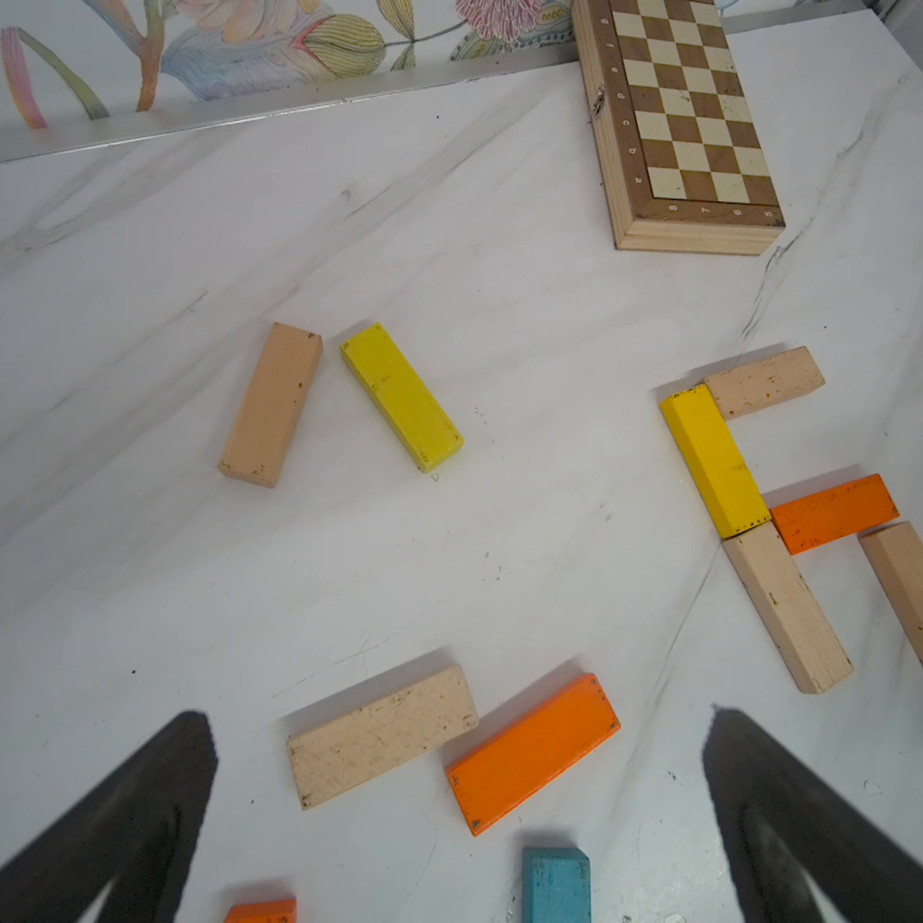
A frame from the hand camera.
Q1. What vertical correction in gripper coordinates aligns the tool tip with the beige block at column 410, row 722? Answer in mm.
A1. Shift 137 millimetres down.

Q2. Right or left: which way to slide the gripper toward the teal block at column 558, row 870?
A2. I'm going with right.

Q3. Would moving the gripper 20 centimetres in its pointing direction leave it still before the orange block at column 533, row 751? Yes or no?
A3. no

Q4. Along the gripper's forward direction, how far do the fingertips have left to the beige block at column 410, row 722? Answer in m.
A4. It's 0.107 metres.

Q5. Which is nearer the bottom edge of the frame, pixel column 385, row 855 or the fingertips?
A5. Pixel column 385, row 855 is nearer the bottom of the frame than the fingertips.

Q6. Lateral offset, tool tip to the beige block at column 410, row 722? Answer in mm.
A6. Something like 25 millimetres to the left.

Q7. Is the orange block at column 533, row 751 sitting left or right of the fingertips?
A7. My answer: right.

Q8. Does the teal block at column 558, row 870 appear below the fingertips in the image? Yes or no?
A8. Yes.

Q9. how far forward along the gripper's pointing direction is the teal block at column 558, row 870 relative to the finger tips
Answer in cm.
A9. 7.0 centimetres more.

